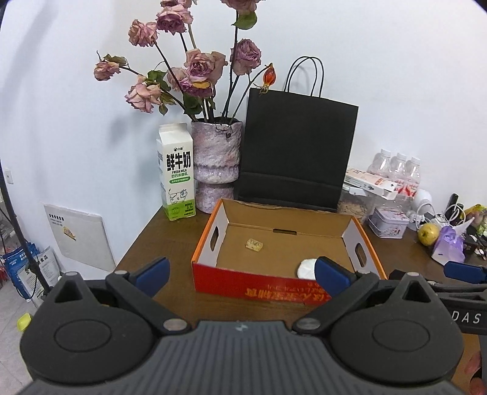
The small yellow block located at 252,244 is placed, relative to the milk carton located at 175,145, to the right in this shot.
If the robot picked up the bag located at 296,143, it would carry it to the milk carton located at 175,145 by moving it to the left in the frame.
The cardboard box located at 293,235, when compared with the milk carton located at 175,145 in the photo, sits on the right.
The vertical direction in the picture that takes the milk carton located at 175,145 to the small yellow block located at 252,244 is down.
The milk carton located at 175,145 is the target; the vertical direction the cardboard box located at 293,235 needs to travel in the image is up.
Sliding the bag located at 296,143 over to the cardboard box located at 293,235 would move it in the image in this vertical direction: down.
